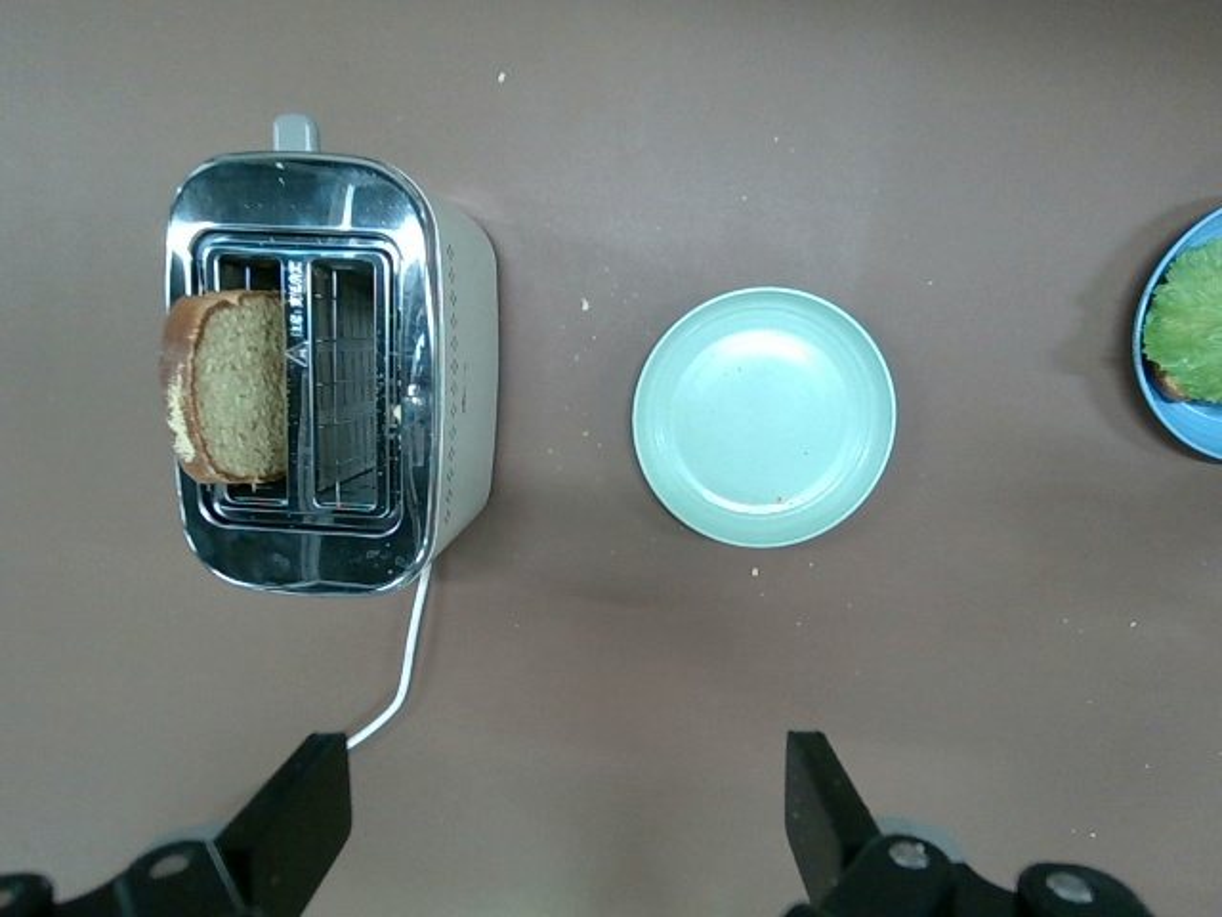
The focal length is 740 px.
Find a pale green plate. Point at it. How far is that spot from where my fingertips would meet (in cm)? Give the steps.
Where the fingertips would meet: at (570, 746), depth ≈ 16.4 cm
Pale green plate: at (766, 392), depth ≈ 57.3 cm
Forward = object depth - fingertip depth = 57.3 - 16.4 = 40.9 cm
Right of the fingertips ≈ 12.6 cm
Down from the fingertips ≈ -11.9 cm
Total distance = sqrt(forward^2 + right^2 + down^2) = sqrt(40.9^2 + 12.6^2 + (-11.9)^2) = 44.4 cm
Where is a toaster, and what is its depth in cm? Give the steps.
Location: (384, 276)
Edge pixels: (332, 155), (332, 593)
Size in the image = 593 - 155 = 438 px
Real size ≈ 24.2 cm
Depth = focal length * real size / size in the image = 740 * 24.2 / 438 = 40.9 cm
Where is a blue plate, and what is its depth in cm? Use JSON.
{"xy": [1194, 421], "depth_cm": 56.2}
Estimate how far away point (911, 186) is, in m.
0.550
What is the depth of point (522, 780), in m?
0.645
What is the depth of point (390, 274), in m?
0.396
